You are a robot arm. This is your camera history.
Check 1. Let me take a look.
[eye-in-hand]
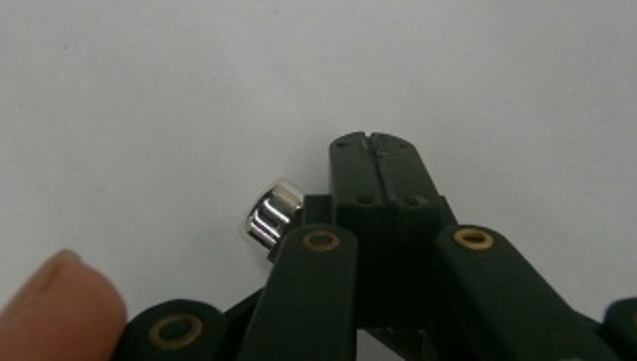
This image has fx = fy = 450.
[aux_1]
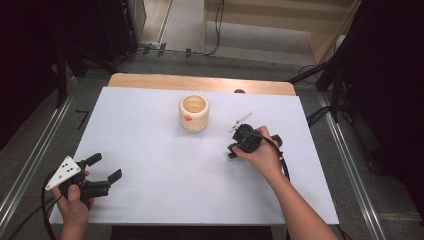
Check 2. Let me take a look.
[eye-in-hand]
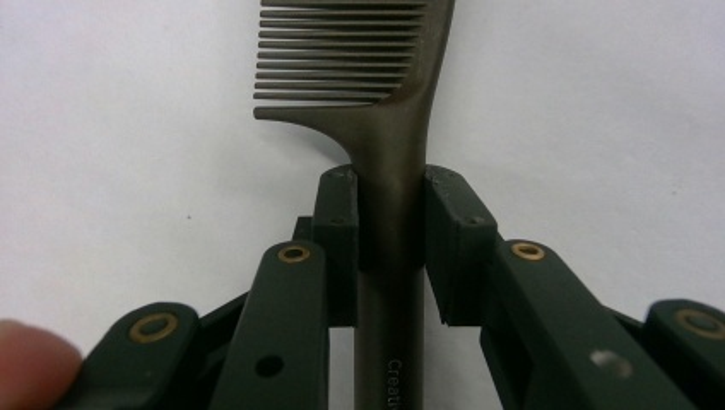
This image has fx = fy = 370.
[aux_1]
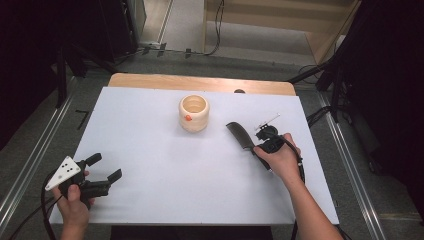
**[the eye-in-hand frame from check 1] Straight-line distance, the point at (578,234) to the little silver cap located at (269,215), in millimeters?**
86mm.

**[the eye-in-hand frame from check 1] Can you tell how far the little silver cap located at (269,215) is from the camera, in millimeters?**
126mm.

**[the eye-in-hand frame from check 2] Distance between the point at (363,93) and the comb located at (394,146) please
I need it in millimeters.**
17mm.

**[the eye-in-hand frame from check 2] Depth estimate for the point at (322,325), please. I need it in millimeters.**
57mm.

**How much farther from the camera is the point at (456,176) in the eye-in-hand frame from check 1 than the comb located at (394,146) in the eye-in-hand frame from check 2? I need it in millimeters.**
33mm.

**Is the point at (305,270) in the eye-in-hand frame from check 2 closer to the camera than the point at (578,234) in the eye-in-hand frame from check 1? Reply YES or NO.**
YES.

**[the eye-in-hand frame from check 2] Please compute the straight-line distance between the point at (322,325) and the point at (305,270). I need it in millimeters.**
14mm.

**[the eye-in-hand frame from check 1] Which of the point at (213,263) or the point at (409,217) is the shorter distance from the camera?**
The point at (409,217).

